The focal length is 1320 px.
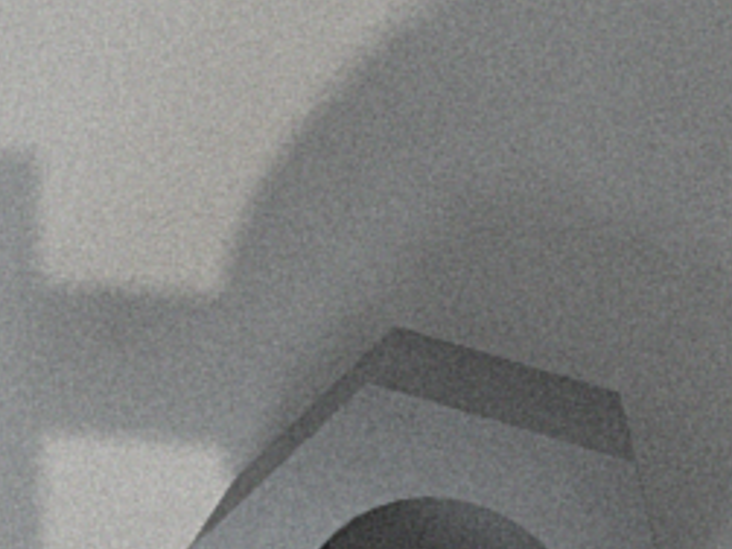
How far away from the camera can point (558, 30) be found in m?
0.120

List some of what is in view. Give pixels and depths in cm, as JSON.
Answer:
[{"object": "nut", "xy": [453, 448], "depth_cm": 10.7}]

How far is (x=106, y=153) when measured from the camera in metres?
0.128

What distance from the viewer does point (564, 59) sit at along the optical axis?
0.120 metres

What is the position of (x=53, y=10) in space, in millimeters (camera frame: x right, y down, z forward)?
(-30, -25, 126)

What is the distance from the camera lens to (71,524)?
0.444 feet

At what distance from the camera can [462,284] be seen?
0.412 ft

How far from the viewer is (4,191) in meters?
0.130

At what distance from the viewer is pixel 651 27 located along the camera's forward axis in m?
0.119

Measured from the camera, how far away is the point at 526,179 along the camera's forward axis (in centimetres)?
12.3
